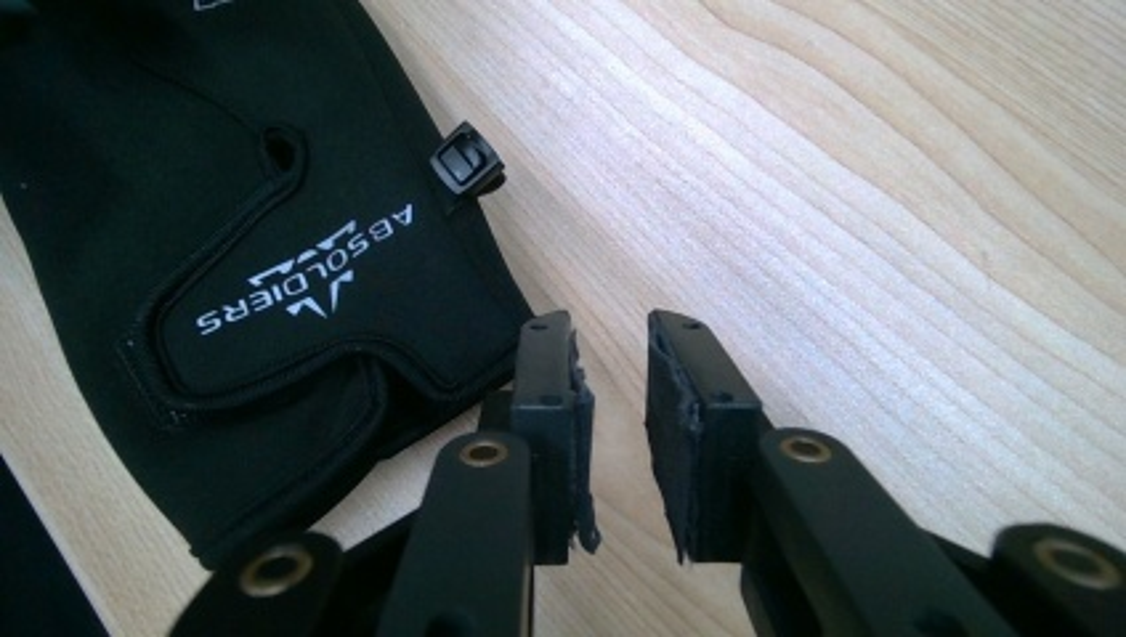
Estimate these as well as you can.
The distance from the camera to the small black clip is 13 cm.
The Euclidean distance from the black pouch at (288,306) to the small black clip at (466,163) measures 5 cm.
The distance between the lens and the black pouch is 11 cm.
